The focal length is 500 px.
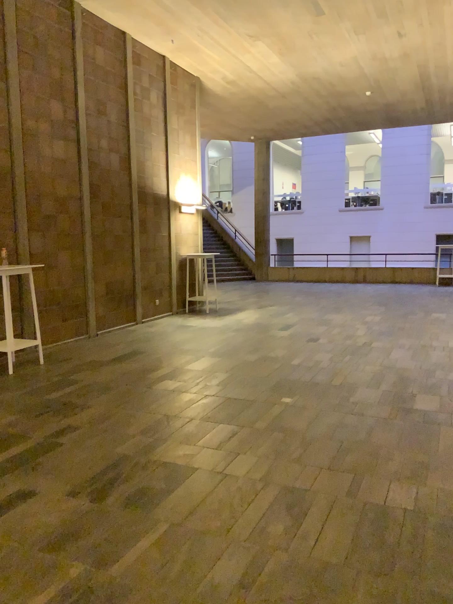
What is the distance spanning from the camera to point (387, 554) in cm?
228

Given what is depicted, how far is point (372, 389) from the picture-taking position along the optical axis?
4.60 m

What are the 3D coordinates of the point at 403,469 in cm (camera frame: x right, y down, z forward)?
(110, 108, 311)

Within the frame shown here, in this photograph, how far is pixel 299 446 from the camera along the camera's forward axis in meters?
3.47

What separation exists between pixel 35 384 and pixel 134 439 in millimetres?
1770

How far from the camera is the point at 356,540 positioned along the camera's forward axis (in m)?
2.39

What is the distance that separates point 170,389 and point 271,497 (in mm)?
2155

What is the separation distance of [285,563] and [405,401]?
243 centimetres

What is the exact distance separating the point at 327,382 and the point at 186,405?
1.43 m

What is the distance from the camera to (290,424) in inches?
152

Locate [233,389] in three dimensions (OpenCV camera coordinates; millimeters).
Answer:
(76, 891, 4758)

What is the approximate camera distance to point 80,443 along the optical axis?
11.7 feet

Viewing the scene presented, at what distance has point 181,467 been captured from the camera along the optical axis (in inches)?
126

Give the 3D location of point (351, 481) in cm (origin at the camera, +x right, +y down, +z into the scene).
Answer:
(75, 110, 297)

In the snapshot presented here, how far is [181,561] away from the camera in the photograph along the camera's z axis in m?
2.25

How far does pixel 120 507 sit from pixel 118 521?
139mm

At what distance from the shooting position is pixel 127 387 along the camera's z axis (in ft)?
16.0

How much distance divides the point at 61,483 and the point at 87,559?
2.65ft
